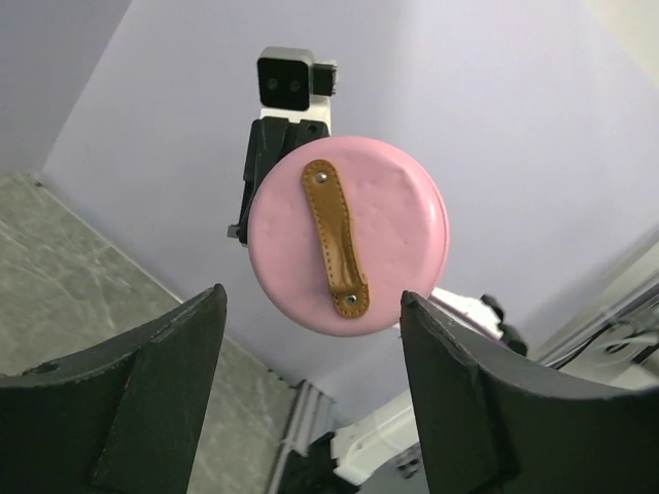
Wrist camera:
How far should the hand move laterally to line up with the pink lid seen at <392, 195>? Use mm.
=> 36 mm to the right
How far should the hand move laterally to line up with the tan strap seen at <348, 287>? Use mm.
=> 15 mm to the right
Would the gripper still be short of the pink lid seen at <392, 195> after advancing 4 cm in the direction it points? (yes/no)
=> Yes
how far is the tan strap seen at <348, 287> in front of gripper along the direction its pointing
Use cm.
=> Approximately 2.7 cm
